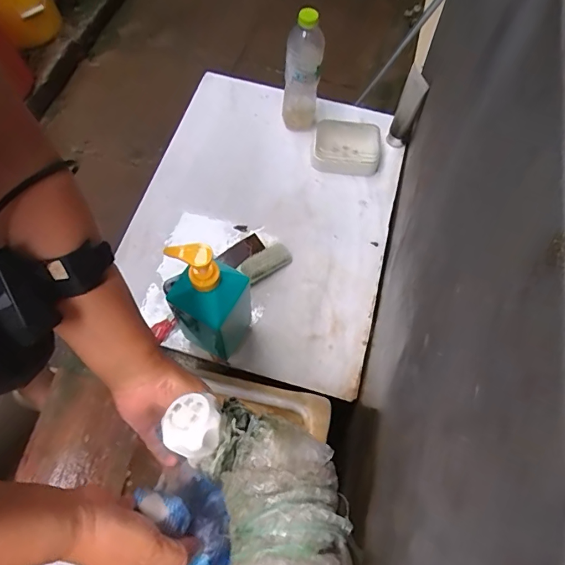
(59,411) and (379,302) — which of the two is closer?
(59,411)

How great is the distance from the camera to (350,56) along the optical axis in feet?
4.999

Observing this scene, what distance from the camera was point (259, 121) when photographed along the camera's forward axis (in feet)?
3.005

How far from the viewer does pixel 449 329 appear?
0.287m

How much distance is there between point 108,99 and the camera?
143.8cm

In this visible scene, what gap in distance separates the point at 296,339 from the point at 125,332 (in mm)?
362

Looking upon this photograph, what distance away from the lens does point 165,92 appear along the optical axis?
1.406 metres

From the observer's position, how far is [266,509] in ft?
0.954

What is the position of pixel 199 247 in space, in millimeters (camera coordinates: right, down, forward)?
(-87, -36, 462)

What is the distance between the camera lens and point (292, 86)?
797 mm

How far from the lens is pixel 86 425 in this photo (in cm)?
58.0

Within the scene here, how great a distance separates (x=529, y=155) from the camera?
0.226 m

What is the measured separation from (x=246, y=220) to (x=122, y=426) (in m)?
0.405

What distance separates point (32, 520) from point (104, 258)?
208mm

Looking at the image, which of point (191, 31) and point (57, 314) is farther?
point (191, 31)

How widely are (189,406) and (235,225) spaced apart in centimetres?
52.0

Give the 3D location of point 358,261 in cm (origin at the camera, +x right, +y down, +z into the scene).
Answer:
(13.3, -3.8, 77.9)

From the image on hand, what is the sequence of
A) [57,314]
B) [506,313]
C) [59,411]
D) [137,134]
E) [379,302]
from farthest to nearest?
[137,134] > [379,302] > [59,411] > [57,314] > [506,313]

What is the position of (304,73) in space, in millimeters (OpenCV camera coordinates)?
(39, -365, 766)

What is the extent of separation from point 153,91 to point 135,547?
1384mm

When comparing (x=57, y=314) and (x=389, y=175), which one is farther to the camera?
(x=389, y=175)

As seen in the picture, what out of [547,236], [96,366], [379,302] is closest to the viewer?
[547,236]

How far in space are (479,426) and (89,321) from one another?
1.022 feet
